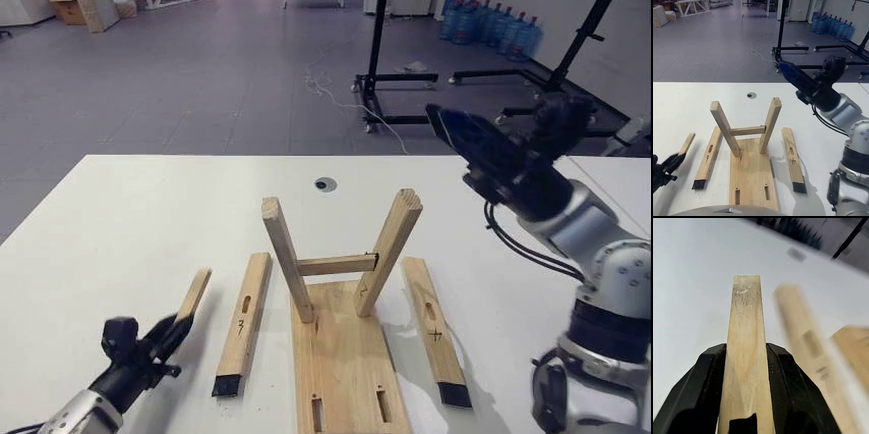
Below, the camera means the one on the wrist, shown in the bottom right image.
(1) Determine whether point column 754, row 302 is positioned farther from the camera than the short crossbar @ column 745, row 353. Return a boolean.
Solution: True
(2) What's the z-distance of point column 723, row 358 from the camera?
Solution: 0.081 m
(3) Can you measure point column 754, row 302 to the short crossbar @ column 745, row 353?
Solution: 0.052 m
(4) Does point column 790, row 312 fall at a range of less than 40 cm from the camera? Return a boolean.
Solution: True
